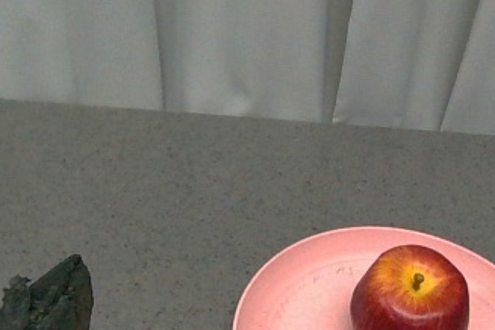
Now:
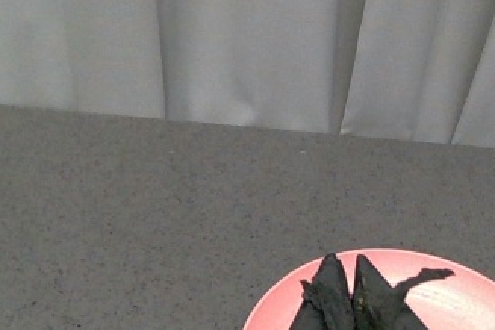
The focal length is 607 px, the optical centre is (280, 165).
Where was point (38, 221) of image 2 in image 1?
[42, 207]
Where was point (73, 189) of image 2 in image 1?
[75, 177]
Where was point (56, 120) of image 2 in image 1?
[58, 113]
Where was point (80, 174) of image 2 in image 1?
[82, 163]
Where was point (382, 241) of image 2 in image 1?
[373, 221]
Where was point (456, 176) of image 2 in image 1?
[444, 161]
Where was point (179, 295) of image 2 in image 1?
[179, 273]
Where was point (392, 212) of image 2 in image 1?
[383, 195]
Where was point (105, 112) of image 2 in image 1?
[104, 105]
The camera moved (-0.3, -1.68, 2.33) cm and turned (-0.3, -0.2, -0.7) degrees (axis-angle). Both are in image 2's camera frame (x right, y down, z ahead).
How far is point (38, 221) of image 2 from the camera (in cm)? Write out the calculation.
In image 1: (42, 207)
Lens distortion: small
With the camera's turn undone = (42, 207) rotated by (0.3, 0.2, 0.7) degrees = (44, 201)
Disparity in y = 201 - 221 = -20 px
Pixels from centre = 201 - 165 = 36 px
Depth = (focal length * move down - pixels from centre * move ahead) / disparity = (607 * (-1.68) - 36 * 2.33) / (-20) = (-1019.76 - 83.88) / (-20) = -1103.64 / (-20) = 55.2 cm
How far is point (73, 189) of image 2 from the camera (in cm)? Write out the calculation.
In image 1: (75, 177)
Lens distortion: small
With the camera's turn undone = (75, 177) rotated by (0.3, 0.2, 0.7) degrees = (77, 171)
Disparity in y = 171 - 189 = -18 px
Pixels from centre = 171 - 165 = 6 px
Depth = (focal length * move down - pixels from centre * move ahead) / disparity = (607 * (-1.68) - 6 * 2.33) / (-18) = (-1019.76 - 13.98) / (-18) = -1033.74 / (-18) = 57.4 cm
